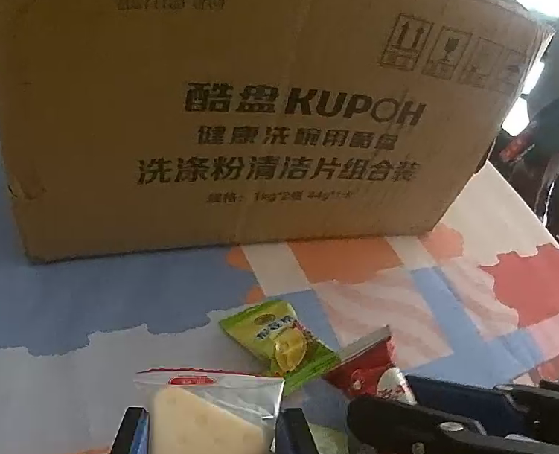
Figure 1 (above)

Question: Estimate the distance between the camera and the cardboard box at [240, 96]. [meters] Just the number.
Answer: 0.16

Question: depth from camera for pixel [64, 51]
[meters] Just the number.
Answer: 0.12

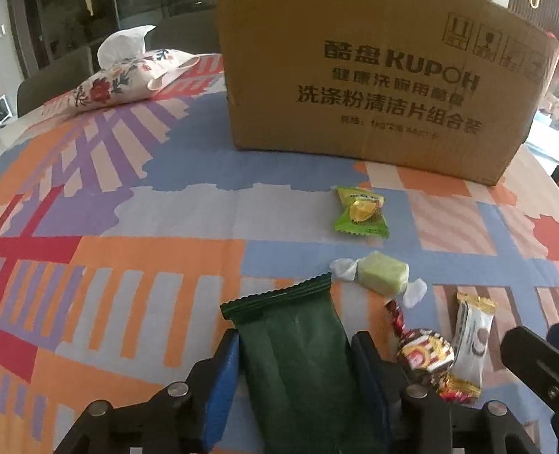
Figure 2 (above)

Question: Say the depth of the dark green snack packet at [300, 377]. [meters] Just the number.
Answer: 0.10

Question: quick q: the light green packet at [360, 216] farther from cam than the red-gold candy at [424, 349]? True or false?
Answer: True

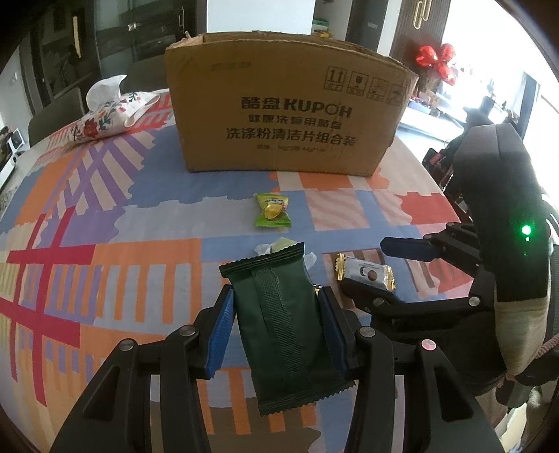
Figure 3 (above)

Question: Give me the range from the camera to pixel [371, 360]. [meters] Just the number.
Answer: 0.06

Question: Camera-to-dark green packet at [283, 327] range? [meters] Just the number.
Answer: 0.11

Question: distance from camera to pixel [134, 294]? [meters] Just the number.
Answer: 0.15

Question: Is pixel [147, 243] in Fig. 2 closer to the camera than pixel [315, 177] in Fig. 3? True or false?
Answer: True

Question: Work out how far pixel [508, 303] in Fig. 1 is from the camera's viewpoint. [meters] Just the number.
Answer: 0.26

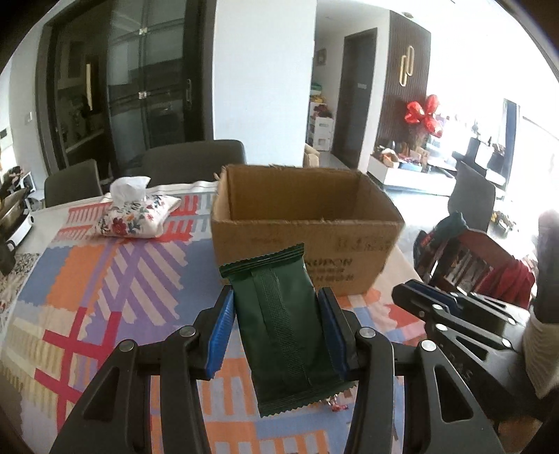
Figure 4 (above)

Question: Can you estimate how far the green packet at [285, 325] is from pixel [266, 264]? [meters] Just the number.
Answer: 0.04

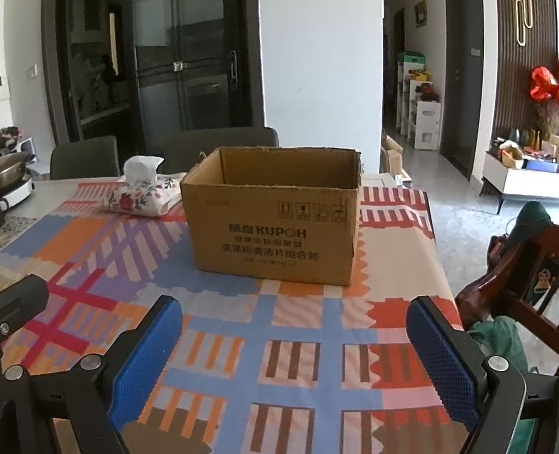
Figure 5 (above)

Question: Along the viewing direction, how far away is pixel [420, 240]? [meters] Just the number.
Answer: 0.50

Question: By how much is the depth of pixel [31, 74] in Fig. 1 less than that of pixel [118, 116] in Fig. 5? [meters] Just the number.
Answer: 2.31

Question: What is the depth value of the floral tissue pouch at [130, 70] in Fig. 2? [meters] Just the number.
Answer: 0.31

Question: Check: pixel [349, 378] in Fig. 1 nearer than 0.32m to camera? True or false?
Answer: True

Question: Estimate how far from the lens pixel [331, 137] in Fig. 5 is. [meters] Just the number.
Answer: 1.51

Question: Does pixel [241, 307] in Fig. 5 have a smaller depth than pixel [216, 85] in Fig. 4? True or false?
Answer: True

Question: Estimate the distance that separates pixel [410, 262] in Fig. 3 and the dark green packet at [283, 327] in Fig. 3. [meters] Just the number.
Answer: 0.16

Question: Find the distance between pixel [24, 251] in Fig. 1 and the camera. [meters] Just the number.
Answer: 0.20

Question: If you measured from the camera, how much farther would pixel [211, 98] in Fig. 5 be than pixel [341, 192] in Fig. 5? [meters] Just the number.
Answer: 1.26

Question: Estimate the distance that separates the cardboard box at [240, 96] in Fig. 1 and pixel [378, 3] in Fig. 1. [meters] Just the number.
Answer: 0.06

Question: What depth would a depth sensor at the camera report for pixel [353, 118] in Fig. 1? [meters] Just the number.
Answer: 0.19

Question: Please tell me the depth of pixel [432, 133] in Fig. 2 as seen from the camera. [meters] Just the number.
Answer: 0.18

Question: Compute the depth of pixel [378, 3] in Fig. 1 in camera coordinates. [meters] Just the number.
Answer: 0.15

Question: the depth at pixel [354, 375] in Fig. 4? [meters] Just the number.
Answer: 0.06

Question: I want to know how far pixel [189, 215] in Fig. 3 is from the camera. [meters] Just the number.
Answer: 0.20

